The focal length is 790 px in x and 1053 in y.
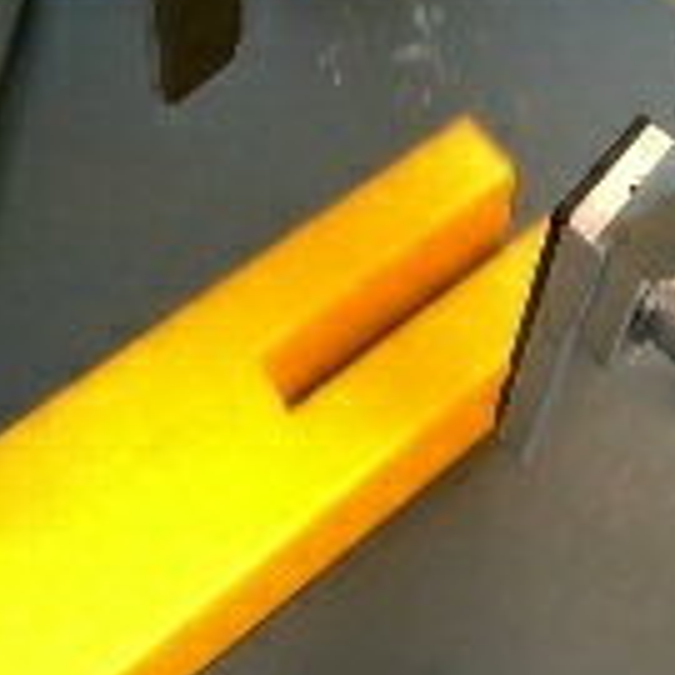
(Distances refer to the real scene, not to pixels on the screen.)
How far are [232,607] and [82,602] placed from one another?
0.029 meters

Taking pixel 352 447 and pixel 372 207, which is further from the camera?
pixel 372 207

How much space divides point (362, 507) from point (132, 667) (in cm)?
5.2

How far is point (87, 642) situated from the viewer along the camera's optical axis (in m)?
0.143

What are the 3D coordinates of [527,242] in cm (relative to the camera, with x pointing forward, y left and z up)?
(18.7, -4.4, 1.7)

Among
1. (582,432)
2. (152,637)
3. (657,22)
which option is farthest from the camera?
(657,22)

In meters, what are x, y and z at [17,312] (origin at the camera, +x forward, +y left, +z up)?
(0.206, 0.086, 0.005)

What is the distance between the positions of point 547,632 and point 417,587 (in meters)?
0.027

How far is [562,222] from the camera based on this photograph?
0.344 ft

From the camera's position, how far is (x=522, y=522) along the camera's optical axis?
175 mm

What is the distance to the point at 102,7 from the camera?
0.886ft

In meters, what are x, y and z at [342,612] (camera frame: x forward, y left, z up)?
(0.166, -0.001, -0.044)

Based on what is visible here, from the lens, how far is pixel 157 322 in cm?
20.4

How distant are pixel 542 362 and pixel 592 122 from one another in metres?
0.136

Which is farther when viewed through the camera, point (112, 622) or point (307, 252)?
point (307, 252)

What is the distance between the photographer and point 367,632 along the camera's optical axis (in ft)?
0.537

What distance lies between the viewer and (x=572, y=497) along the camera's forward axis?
17.8 cm

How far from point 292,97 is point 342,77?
0.017 m

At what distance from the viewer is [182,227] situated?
8.65 inches

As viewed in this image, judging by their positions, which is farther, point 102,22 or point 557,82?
point 102,22

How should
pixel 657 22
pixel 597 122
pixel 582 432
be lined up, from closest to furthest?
pixel 582 432 < pixel 597 122 < pixel 657 22

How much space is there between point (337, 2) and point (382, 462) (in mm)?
148

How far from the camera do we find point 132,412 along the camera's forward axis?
0.167 metres
